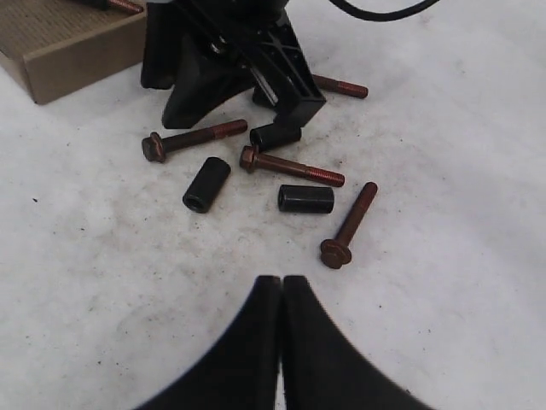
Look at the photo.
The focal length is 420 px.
**Quick one: depth of the spot at pixel (55,143)? No need to be exact. Use a full sentence.**
Looking through the camera, the spot at pixel (55,143) is about 27 cm away.

**Could you estimate how far the spot at pixel (149,141) is from the camera? No need to be exact. Use a full sentence.**
The camera depth at the spot at pixel (149,141) is 26 cm.

**depth from camera for the spot at pixel (15,168)
No need to be exact. Use a full sentence.**
From the viewpoint of this photo, the spot at pixel (15,168) is 25 cm away.

